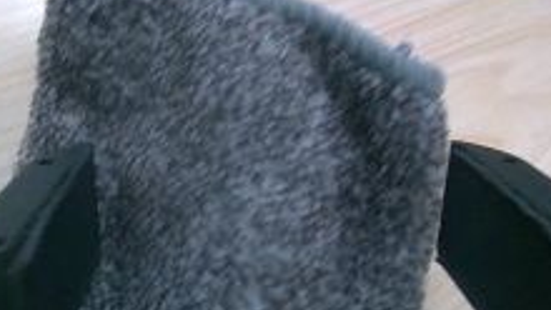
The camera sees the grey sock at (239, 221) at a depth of 0.086 m.
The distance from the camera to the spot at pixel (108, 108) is 0.100 m.
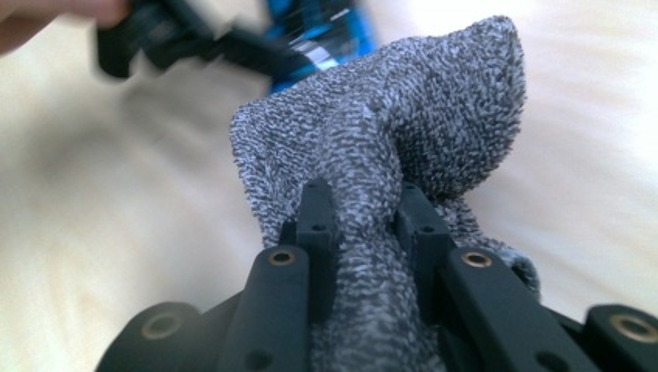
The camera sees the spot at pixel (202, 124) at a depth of 0.213 m.
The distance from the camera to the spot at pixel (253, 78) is 0.227 m.
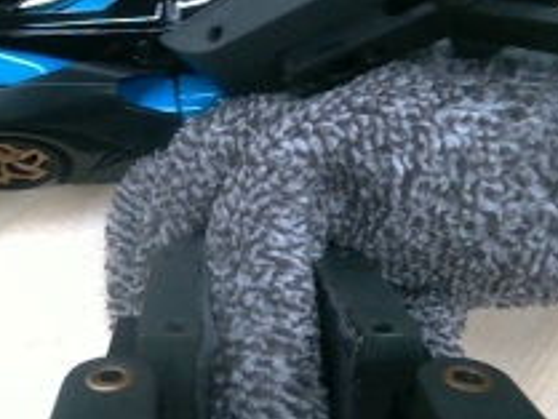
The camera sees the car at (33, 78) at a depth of 0.103 m.
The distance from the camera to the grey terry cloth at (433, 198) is 0.080 m.
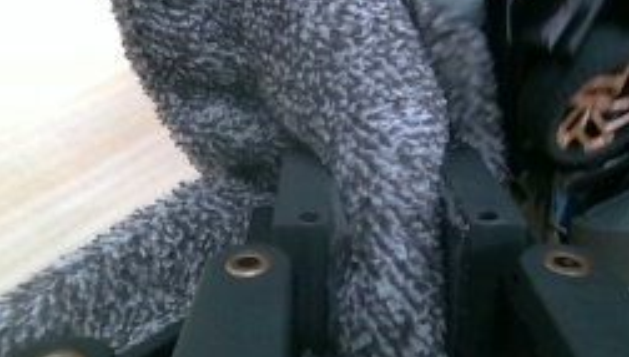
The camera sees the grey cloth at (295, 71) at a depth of 0.092 m.
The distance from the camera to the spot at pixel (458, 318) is 0.078 m.
